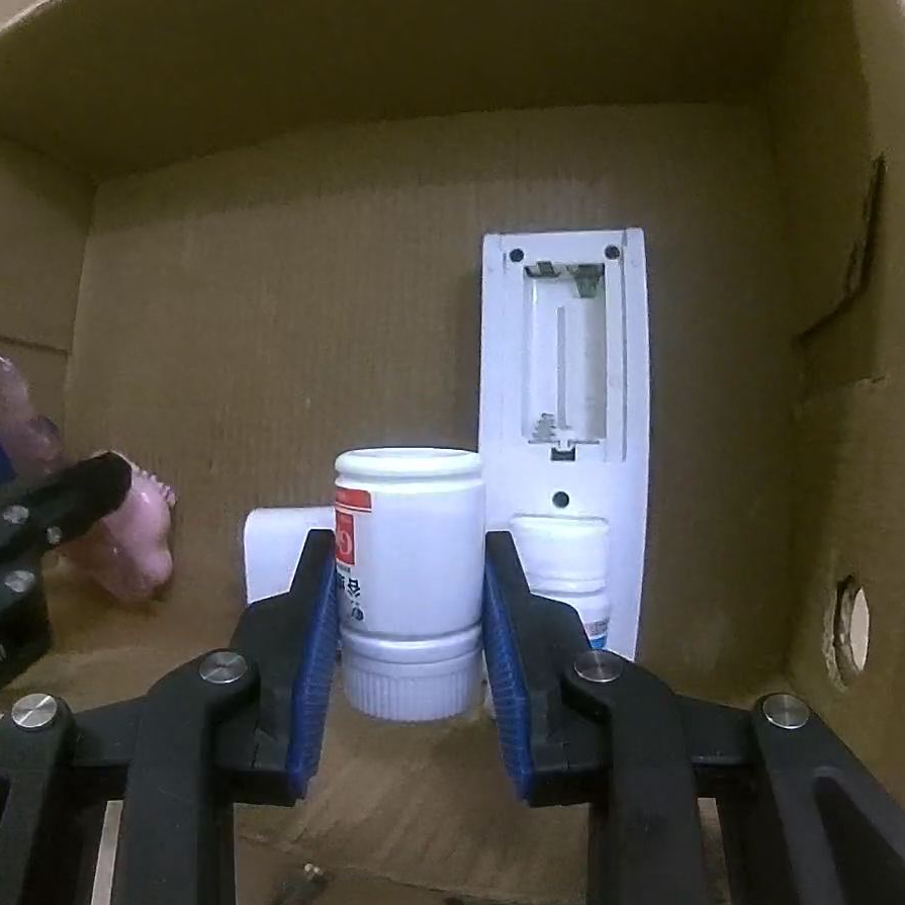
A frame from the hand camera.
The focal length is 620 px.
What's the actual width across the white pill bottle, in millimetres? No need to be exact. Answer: 24 millimetres
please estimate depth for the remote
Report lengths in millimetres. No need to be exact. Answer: 158 millimetres
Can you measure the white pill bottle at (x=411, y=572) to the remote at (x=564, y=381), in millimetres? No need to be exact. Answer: 79 millimetres
